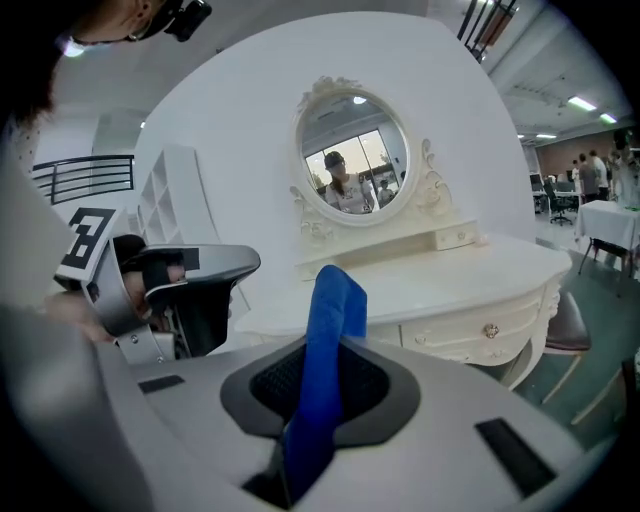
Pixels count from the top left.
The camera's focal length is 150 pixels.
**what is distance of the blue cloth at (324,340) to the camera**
approx. 94 millimetres

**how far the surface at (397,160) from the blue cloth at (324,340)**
approx. 702 millimetres

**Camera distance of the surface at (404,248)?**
approx. 532 millimetres

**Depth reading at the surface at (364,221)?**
approx. 601 millimetres

